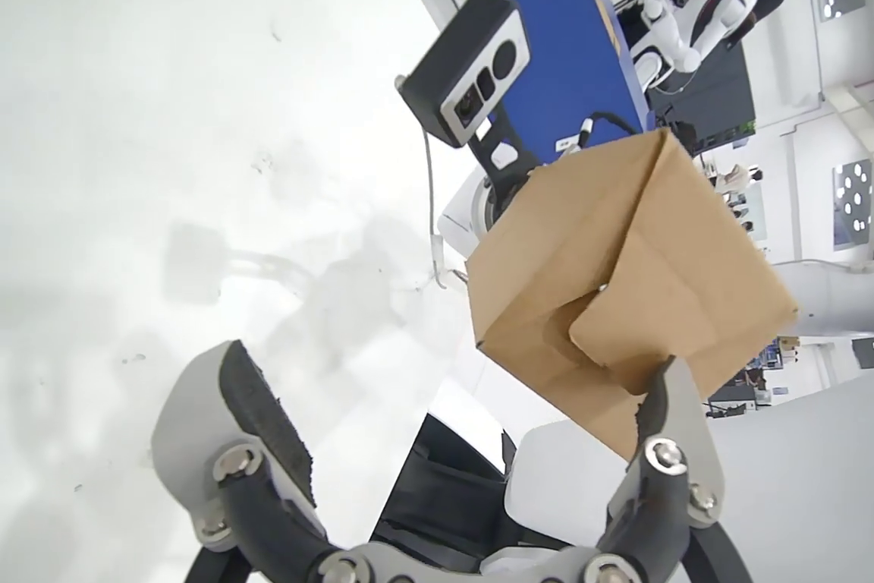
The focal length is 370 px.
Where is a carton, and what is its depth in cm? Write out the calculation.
Position in the image: (630, 274)
Edge pixels: (510, 371), (724, 202)
Size in the image = √((724 − 510)² + (371 − 202)²) = 273 px
True size ≈ 8.4 cm
Depth = focal length × true size / size in the image = 370 × 8.4 / 273 = 11.4 cm
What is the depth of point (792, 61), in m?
4.336
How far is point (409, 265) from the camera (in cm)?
43.0
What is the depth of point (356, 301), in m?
0.366
